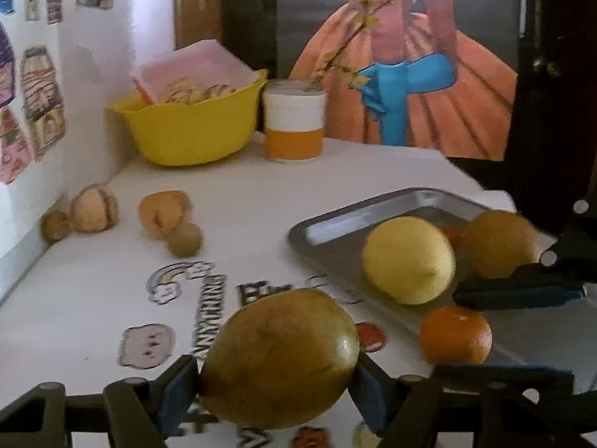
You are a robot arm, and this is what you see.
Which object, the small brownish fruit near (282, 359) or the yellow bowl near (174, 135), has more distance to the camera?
The yellow bowl

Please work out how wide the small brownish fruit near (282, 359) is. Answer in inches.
~2.1 in

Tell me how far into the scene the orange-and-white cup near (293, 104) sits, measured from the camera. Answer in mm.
~453 mm

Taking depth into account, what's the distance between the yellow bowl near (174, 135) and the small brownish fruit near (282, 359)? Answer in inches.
~14.9 in

